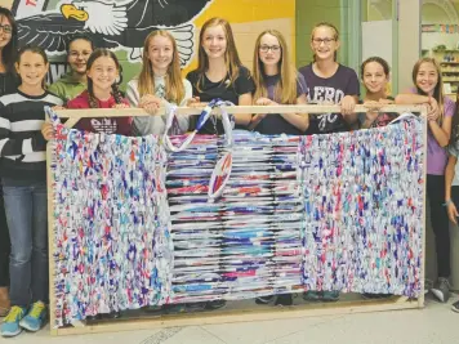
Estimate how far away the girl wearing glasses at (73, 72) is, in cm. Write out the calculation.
Endpoints: (89, 39), (62, 99)
Actual size ≈ 36.7 cm
Size in the image = √((89 − 62)² + (99 − 39)²) = 66 px
Focal length ≈ 640 px
Depth = focal length × actual size ÷ size in the image = 640 × 36.7 ÷ 66 = 355.9 cm
